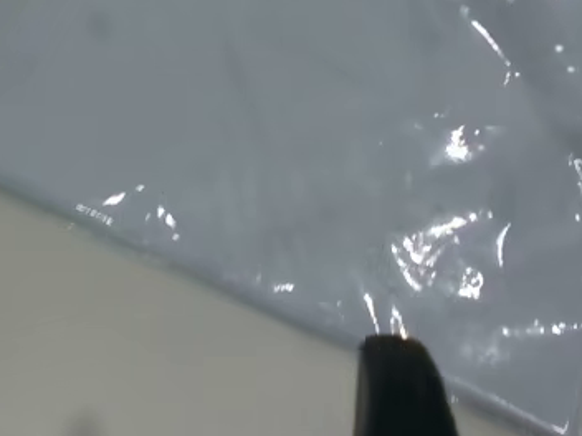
[INFO] camera range to the point at column 247, row 91: 448 mm
[INFO] range to the point at column 558, row 379: 470 mm
[INFO] the point at column 366, row 156–the point at column 314, row 174 distance: 26 mm
[INFO] the point at column 314, row 174 z-depth: 450 mm
[INFO] sensor-to-point at column 37, row 96 distance: 415 mm
[INFO] the point at column 138, row 139 distance to camera: 426 mm
[INFO] camera-to-point at column 472, row 364 distance: 457 mm
[INFO] Euclidean the point at column 558, row 379–the point at column 472, row 364: 42 mm
